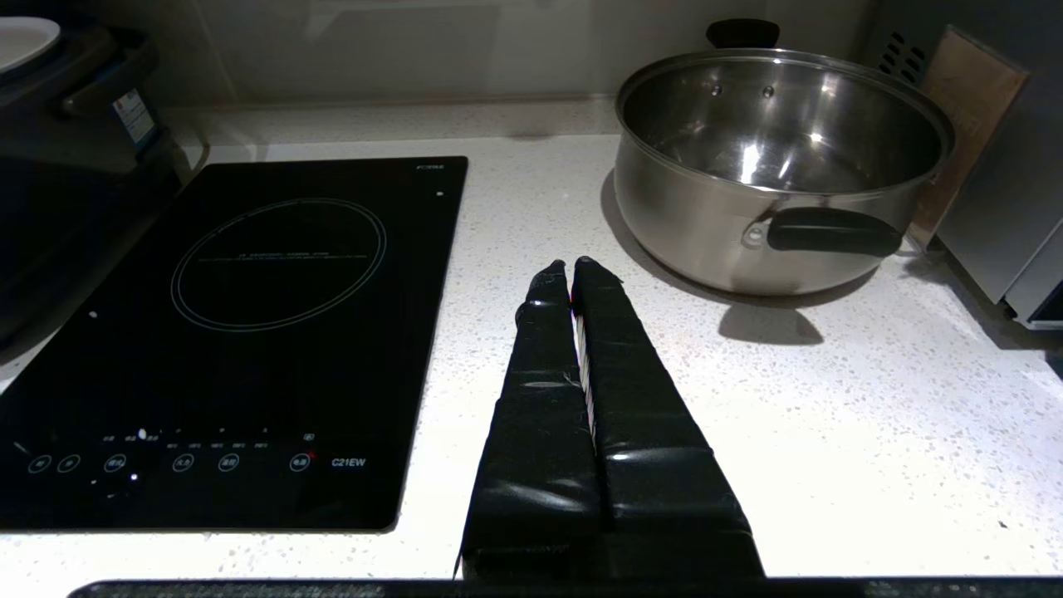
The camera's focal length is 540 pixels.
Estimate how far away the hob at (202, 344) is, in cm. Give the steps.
Physical size: about 28.3 cm
Endpoints: (48, 344), (432, 344)
Size in pixels = 432 - 48 = 384 px
Distance = focal length * physical size / size in pixels = 540 * 28.3 / 384 = 39.8 cm
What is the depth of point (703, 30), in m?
0.541
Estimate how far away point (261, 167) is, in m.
0.524
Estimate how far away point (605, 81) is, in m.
0.581
